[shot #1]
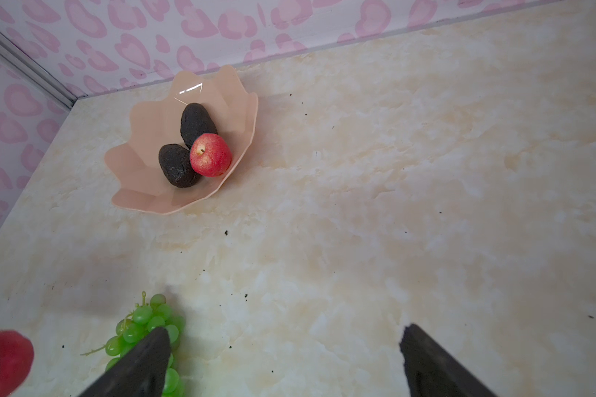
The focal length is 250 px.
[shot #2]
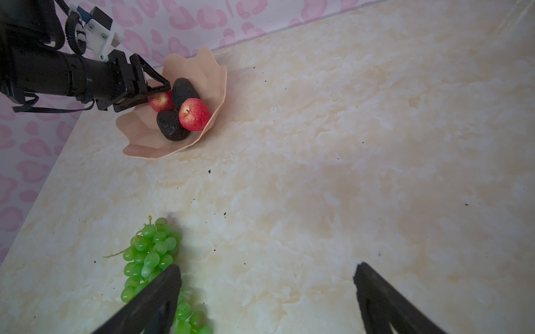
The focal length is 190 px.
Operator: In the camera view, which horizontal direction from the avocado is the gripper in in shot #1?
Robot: Right.
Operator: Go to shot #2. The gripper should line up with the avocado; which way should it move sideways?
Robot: Left.
